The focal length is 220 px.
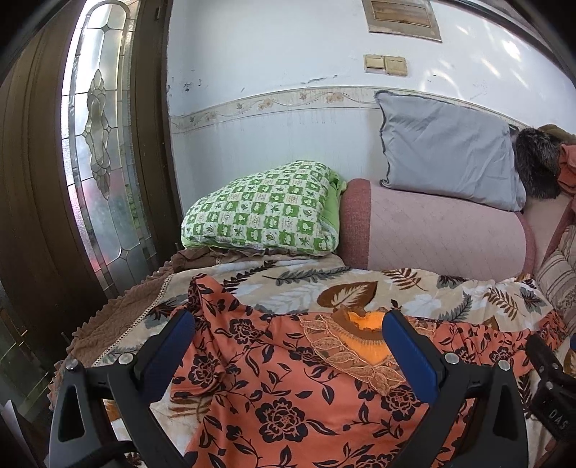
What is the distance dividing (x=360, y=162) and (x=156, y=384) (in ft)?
2.931

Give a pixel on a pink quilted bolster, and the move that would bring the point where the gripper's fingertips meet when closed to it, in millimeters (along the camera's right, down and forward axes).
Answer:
(432,234), offset (422, -71, 411)

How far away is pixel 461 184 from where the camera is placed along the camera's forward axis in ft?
1.790

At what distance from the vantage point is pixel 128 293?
47.1 centimetres

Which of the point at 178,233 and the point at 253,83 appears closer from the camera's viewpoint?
the point at 253,83

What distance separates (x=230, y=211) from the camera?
0.639 metres

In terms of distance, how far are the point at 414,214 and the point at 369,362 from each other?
45.2 cm

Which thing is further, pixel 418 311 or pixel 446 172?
pixel 446 172

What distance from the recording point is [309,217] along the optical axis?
57.4cm

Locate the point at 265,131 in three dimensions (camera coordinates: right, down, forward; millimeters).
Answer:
(-91, -499, 859)

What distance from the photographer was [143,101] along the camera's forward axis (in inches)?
27.79

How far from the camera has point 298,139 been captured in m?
0.832

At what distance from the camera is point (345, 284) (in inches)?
21.11

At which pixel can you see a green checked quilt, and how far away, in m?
[262, 208], 0.616 m

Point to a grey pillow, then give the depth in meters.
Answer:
(446, 151), 0.542 meters

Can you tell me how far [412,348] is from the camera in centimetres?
7.4

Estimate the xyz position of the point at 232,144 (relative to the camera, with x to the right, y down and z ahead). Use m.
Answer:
(-0.258, -0.479, 0.935)

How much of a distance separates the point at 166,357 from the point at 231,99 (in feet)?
3.525

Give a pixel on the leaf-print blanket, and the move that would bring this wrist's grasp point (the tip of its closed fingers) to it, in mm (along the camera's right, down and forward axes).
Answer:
(288,291), offset (4, 69, 381)

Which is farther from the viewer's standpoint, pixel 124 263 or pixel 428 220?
pixel 124 263

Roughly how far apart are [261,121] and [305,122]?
197 mm
